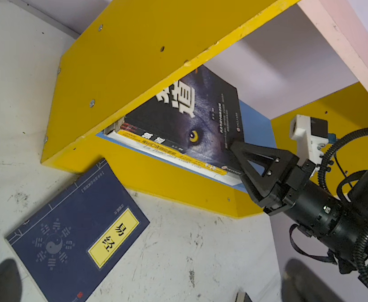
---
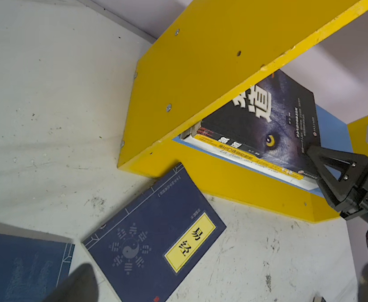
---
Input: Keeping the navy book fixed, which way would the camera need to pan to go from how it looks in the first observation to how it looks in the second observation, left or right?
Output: left
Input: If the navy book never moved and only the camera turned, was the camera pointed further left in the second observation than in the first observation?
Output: yes
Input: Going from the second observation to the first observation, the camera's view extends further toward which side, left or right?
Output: right
